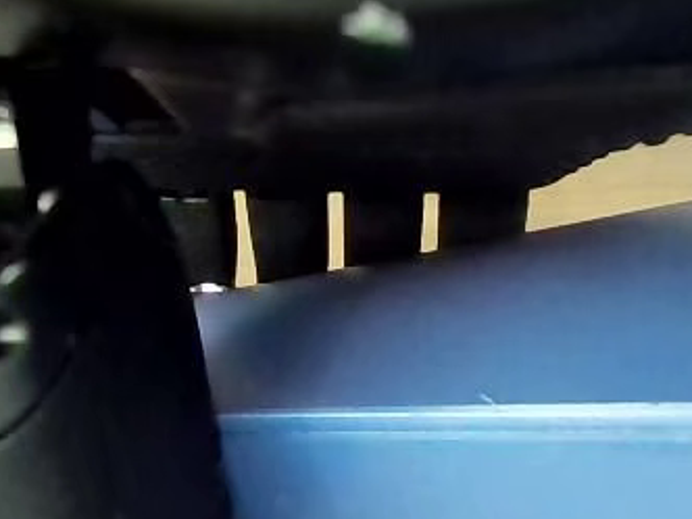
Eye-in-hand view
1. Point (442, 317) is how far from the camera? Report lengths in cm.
7.3
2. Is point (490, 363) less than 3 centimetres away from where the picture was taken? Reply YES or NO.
NO
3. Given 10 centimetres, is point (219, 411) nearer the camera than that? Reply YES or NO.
YES
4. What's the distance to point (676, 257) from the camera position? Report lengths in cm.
6.6
